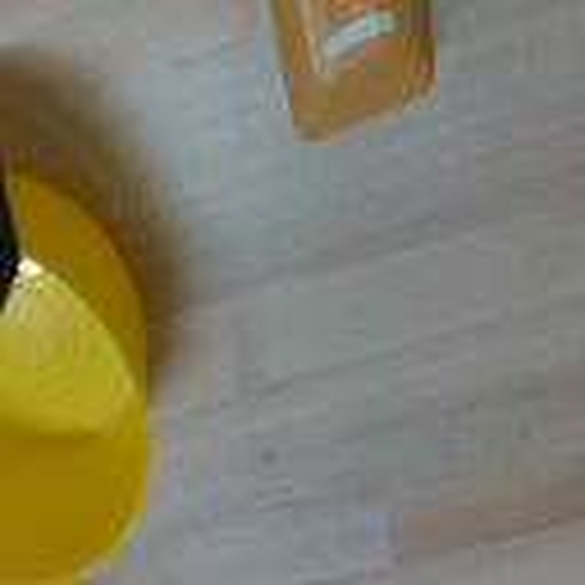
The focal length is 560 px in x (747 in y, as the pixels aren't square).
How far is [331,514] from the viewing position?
0.28 meters

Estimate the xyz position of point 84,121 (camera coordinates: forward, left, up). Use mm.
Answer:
(195, 72, 44)

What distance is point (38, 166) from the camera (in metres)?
0.20

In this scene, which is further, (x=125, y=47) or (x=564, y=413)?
(x=564, y=413)

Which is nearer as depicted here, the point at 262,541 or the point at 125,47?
the point at 125,47

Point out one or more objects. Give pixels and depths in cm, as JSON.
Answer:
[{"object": "bread", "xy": [349, 57], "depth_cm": 16.6}, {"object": "yellow bowl", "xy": [57, 390], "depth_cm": 23.7}]

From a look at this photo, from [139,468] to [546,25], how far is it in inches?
7.25

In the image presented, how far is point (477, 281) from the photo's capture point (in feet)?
0.74

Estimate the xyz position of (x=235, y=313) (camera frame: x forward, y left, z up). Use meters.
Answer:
(0.229, 0.024, -0.007)

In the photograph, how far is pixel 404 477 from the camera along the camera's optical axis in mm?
271

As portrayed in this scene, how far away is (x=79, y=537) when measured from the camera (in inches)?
8.84

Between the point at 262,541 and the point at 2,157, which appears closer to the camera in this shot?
the point at 2,157

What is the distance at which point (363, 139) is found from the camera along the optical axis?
0.20 m

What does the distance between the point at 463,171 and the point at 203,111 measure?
9.5 cm

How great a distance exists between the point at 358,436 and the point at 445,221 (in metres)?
0.09

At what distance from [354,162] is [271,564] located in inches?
6.66

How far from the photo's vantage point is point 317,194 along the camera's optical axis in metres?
0.21

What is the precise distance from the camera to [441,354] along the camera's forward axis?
9.48 inches
